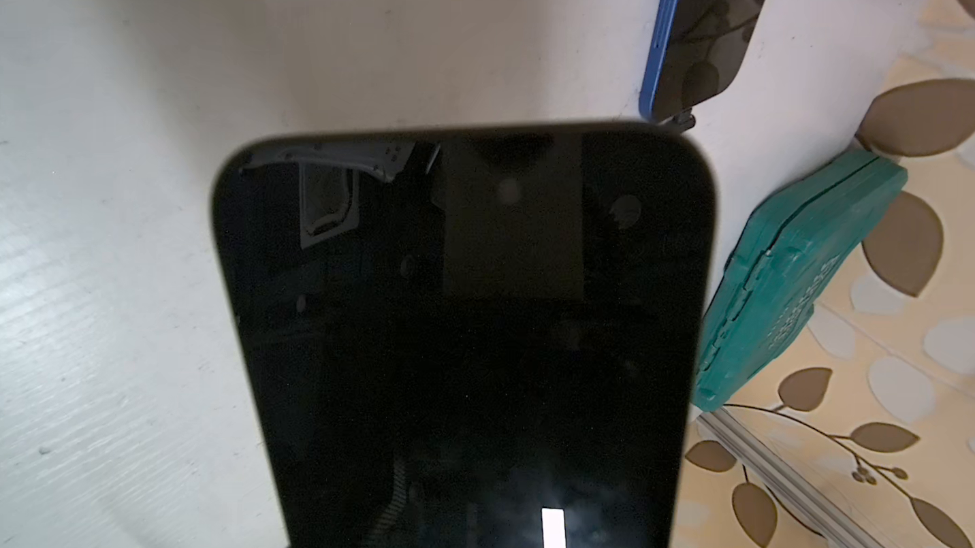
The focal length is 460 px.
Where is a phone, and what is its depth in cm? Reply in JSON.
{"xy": [467, 278], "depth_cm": 7.1}
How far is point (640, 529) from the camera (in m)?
0.08
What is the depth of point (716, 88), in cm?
24.3
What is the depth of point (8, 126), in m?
0.10
